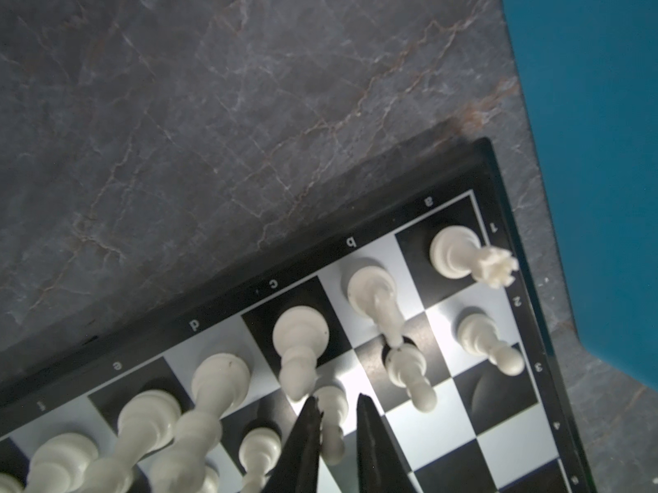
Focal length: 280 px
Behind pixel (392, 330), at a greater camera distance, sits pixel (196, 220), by 1.4 inches.
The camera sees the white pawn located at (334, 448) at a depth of 3.4 inches.
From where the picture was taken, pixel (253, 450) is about 4.1 inches away.
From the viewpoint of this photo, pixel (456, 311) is 4.2 inches away.
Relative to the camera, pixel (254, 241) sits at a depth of 4.5 inches.
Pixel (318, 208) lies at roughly 4.5 inches from the camera.
